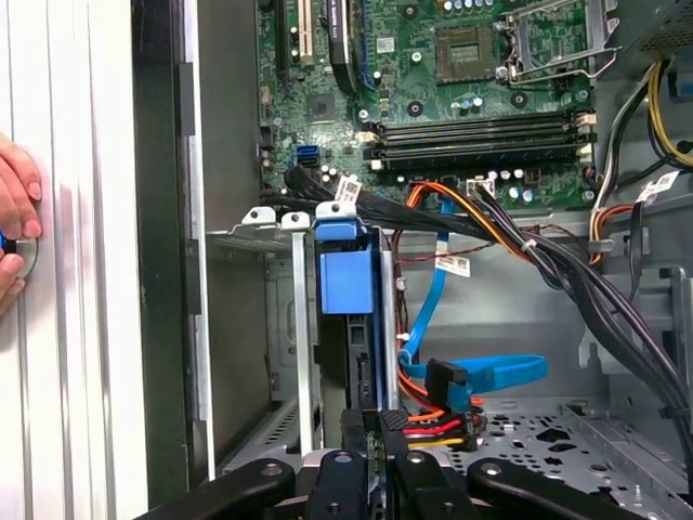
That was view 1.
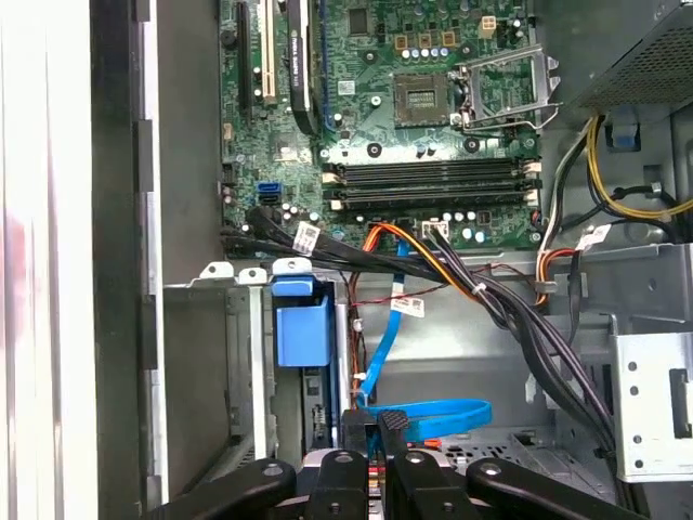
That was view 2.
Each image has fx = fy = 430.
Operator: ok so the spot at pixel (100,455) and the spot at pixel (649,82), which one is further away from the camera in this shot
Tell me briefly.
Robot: The spot at pixel (649,82), it's more distant.
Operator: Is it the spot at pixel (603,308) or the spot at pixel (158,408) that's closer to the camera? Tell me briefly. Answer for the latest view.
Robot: The spot at pixel (158,408) is nearer.
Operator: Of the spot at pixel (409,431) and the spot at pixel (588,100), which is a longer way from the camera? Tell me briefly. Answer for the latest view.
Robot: My answer is the spot at pixel (588,100).
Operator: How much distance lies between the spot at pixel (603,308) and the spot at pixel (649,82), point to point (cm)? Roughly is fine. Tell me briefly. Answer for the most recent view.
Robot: The distance is about 14 centimetres.
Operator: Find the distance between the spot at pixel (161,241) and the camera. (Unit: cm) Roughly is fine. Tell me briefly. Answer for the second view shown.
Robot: The spot at pixel (161,241) sits about 19 centimetres away.
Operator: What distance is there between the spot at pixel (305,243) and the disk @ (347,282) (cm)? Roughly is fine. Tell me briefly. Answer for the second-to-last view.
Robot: Looks like 3 centimetres.
